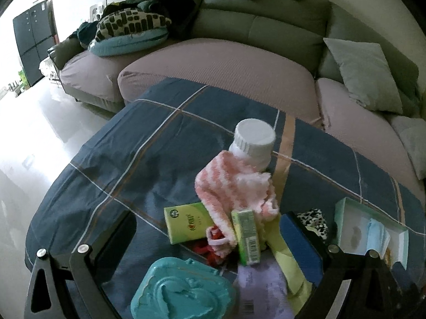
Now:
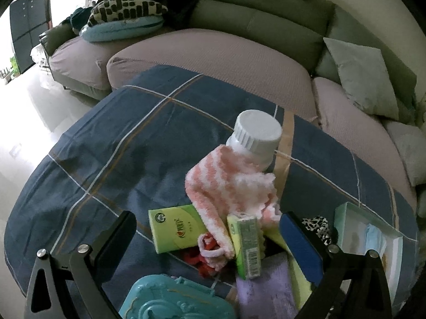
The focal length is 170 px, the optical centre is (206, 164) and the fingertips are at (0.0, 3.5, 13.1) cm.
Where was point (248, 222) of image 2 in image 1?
[246, 213]
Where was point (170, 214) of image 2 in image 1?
[182, 210]
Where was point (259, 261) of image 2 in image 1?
[258, 249]
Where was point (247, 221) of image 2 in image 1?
[245, 212]
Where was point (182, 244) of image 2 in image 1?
[193, 236]
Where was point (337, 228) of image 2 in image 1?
[336, 222]
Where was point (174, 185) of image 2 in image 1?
[185, 186]
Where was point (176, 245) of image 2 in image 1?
[188, 237]
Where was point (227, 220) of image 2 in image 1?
[231, 214]
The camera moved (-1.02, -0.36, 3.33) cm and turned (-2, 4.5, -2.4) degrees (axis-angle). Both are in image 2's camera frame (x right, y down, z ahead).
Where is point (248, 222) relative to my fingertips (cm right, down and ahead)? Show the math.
Same point in image 1: (246, 213)
Lens distortion: small
Corrected for the turn = (246, 213) rotated by (2, -4.5, 2.4) degrees = (230, 207)
Parallax in x = 230 - 248 = -18 px
Pixels from centre = 230 - 206 = 24 px
Depth = (focal length * move right - pixels from centre * move ahead) / parallax = (170 * (-1.02) - 24 * 3.33) / (-18) = (-173.4 - 79.92) / (-18) = -253.32 / (-18) = 14.1 cm
Right of the camera: about 3.6 cm
Down from the camera: about 5.1 cm
From the fingertips = (right, down, depth) - fingertips = (3.6, 5.1, 14.1) - (0.0, 3.5, 13.1) = (3.6, 1.6, 1.0) cm
Between the fingers? no
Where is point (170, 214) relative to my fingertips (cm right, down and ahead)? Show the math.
Same point in image 1: (182, 210)
Lens distortion: small
Corrected for the turn = (182, 210) rotated by (2, -4.5, 2.4) degrees = (167, 203)
Parallax in y = 203 - 214 = -11 px
Pixels from centre = 203 - 164 = 39 px
Depth = (focal length * move down - pixels from centre * move ahead) / parallax = (170 * (-0.36) - 39 * 3.33) / (-11) = (-61.2 - 129.87) / (-11) = -191.07 / (-11) = 17.4 cm
Right of the camera: about -3.9 cm
Down from the camera: about 5.4 cm
From the fingertips = (right, down, depth) - fingertips = (-3.9, 5.4, 17.4) - (0.0, 3.5, 13.1) = (-3.9, 1.9, 4.3) cm
Between the fingers? no
